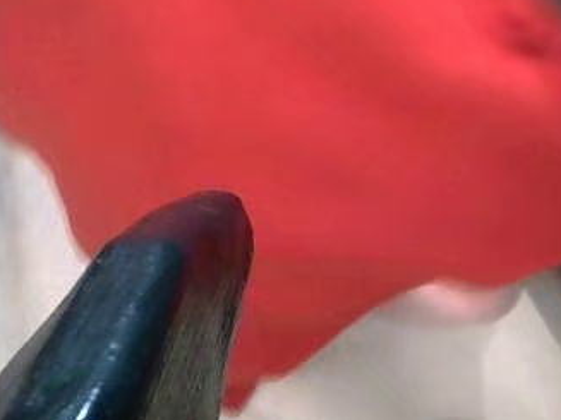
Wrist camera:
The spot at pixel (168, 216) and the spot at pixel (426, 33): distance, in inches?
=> 4.9 in
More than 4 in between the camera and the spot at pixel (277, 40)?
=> Yes
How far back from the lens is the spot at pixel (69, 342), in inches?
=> 2.5 in
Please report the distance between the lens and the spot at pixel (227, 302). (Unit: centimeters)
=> 9.1 cm
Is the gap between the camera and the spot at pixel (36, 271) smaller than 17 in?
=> No
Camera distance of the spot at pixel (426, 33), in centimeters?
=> 18.2 cm
